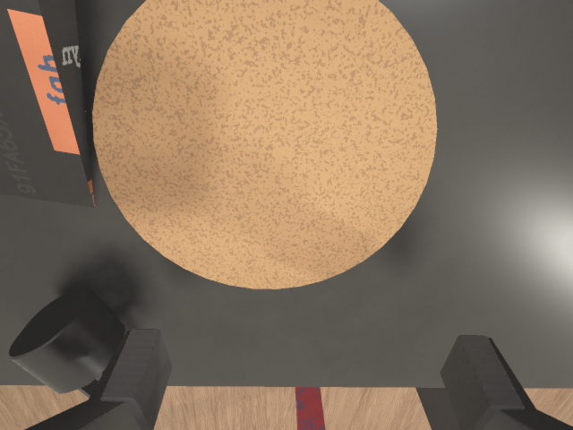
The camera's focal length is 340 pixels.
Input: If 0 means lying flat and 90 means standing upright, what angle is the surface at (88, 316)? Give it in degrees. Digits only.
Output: 90
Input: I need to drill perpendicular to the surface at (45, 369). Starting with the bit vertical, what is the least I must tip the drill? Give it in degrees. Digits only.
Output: 1
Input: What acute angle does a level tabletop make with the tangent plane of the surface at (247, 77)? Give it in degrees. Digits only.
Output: 0
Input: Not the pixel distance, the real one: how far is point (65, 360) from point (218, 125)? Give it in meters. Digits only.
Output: 0.093
